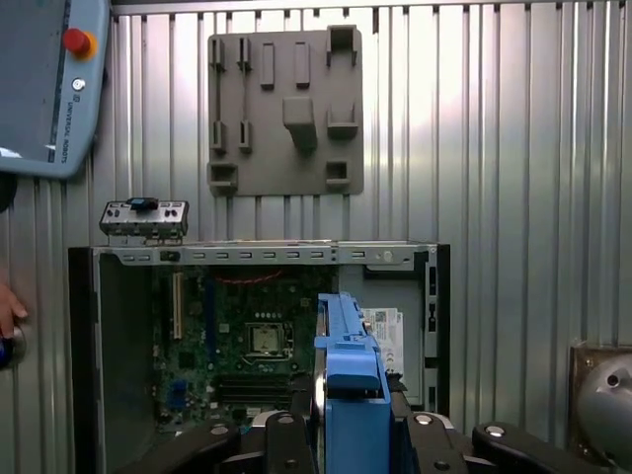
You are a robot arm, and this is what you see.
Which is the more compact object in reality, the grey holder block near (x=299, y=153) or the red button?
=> The red button
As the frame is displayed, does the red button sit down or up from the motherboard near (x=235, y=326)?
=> Up
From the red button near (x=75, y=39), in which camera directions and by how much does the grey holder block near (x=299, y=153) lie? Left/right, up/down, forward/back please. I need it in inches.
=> Right: 11.0 in, down: 5.3 in and forward: 1.5 in
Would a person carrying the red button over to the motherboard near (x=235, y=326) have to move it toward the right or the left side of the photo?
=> Right
